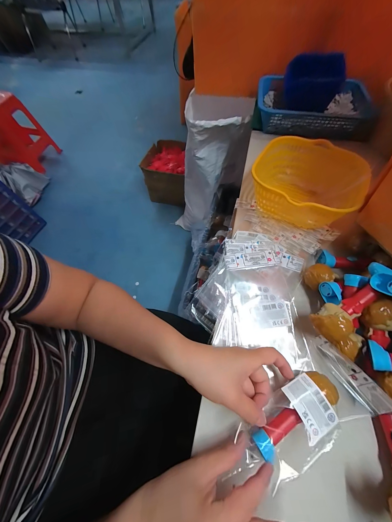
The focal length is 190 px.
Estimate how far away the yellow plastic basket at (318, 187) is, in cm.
38.7
